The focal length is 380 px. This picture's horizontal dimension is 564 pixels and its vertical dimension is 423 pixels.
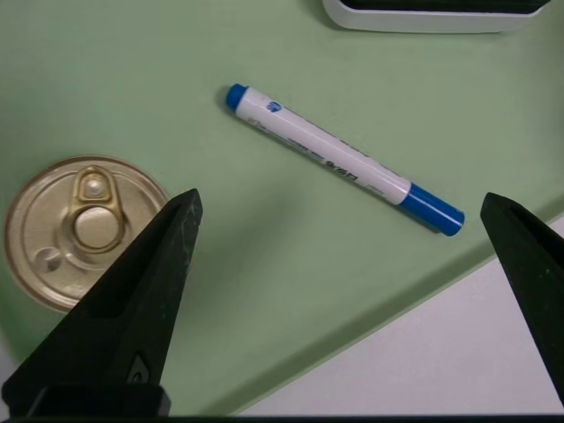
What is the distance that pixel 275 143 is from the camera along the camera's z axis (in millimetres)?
206

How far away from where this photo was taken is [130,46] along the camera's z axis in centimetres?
19.8

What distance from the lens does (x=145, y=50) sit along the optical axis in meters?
0.20

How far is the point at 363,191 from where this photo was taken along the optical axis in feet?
0.70

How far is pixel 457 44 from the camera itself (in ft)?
0.72

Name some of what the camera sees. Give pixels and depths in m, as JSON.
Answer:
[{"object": "marker", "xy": [335, 155], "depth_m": 0.196}, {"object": "gold-lidded can", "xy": [84, 230], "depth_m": 0.162}]

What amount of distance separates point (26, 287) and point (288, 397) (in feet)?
0.45

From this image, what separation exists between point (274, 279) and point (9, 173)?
0.14 m

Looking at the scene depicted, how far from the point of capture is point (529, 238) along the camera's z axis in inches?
3.62

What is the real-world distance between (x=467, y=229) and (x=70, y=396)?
0.22m

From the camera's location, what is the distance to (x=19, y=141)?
0.19 metres

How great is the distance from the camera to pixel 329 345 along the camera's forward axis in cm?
20.8

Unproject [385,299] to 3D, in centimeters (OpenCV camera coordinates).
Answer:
(6.0, 5.1, 21.4)

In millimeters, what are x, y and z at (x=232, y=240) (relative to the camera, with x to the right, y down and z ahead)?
(-26, 15, 203)

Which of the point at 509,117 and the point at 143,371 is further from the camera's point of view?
the point at 509,117

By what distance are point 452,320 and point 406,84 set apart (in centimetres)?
14.4

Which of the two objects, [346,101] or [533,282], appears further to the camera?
[346,101]
